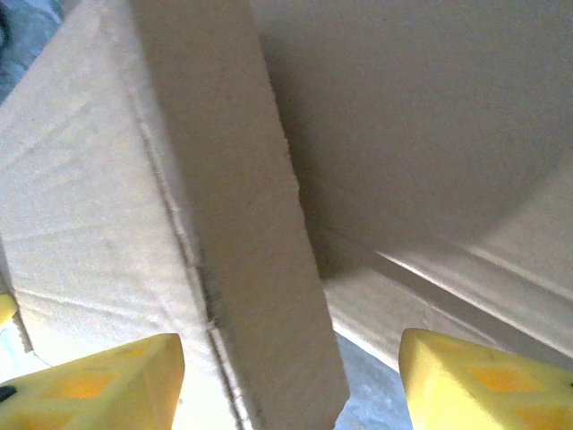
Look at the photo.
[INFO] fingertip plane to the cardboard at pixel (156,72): 0.8 in
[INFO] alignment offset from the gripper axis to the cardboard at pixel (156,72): 1.3 in left, then 2.7 in up
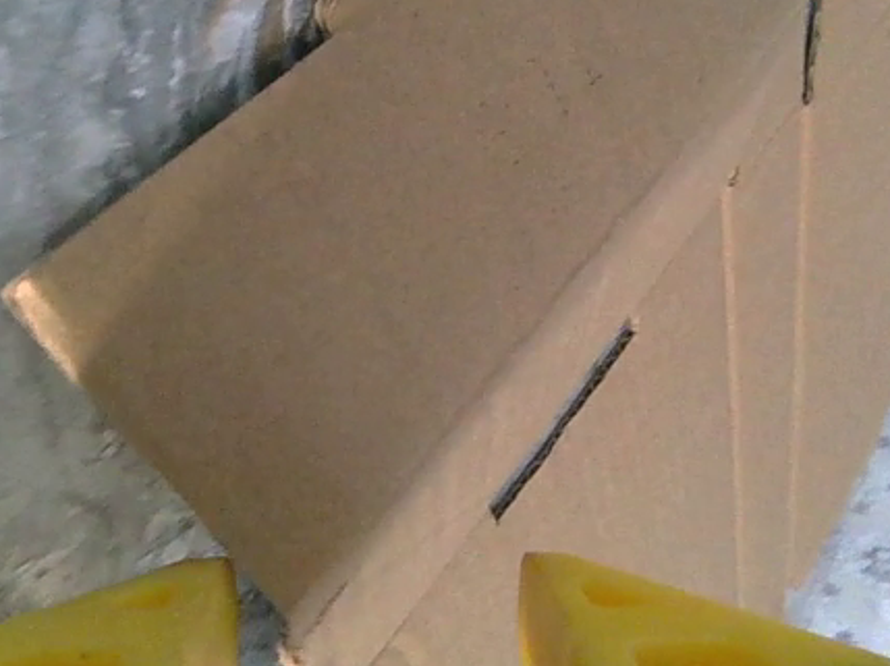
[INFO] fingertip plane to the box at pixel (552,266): 1.8 in
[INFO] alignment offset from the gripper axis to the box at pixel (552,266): 1.1 in right, then 0.8 in up
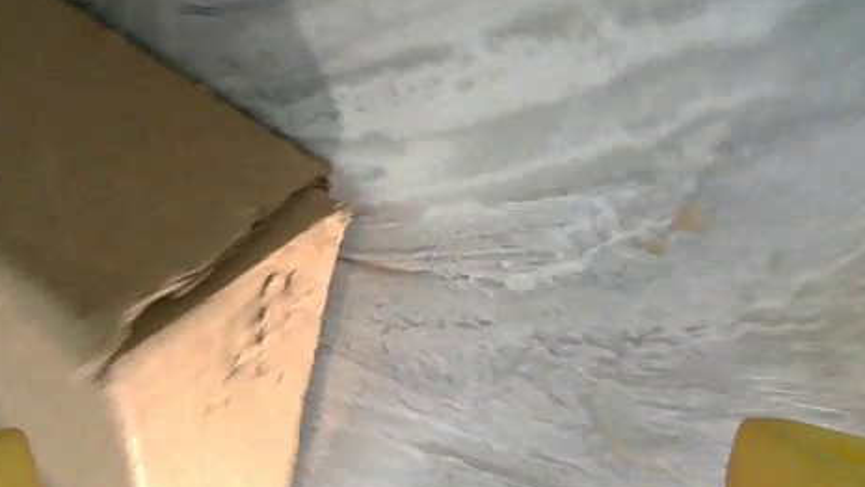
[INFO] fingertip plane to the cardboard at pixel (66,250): 0.9 in
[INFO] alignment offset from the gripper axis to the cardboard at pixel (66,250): 1.8 in left, then 0.7 in up
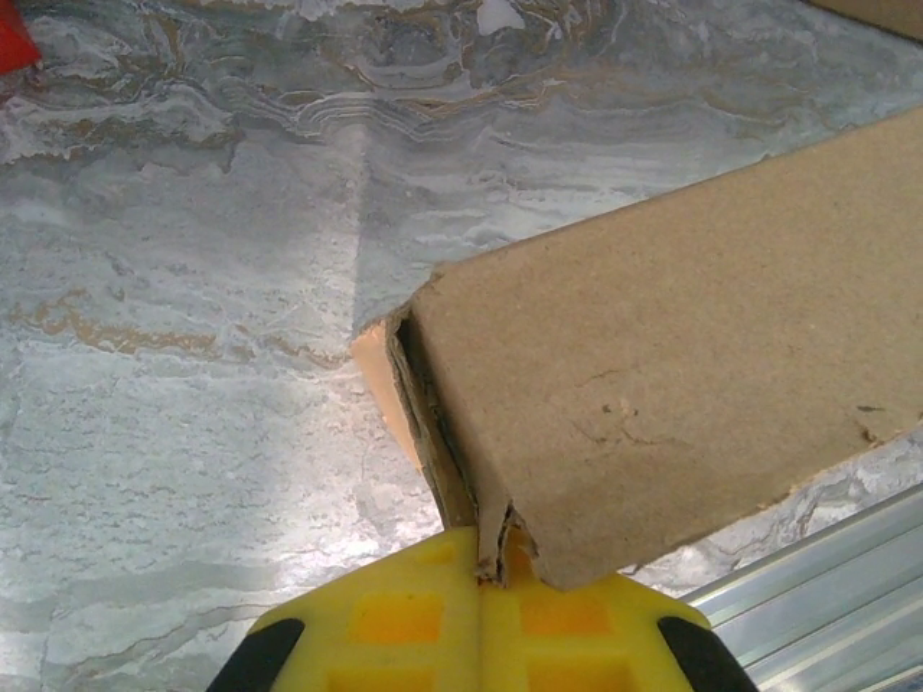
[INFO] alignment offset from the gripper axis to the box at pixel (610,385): 0.8 in right, then 1.2 in up
